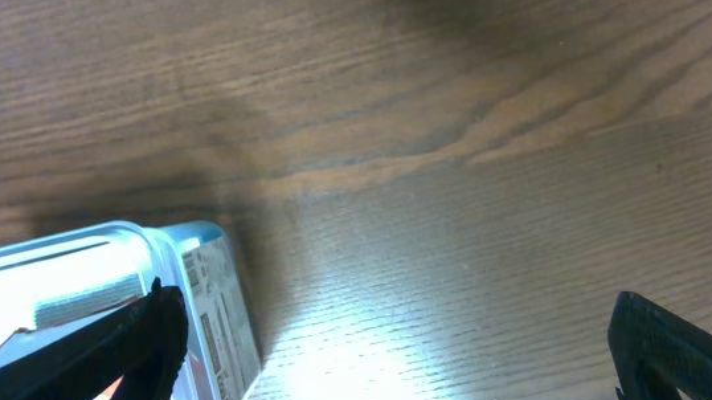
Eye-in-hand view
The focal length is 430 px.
Compute the distance along the gripper's forward axis from the finger tips to the container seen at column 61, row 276. Answer in centimeters. Roughly is fine. Answer in JSON.
=> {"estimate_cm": 10}
My fingers vs the container: how far apart, left to right in centimeters? Roughly is fine. Answer in JSON. Count left as positive.
=> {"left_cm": 17}
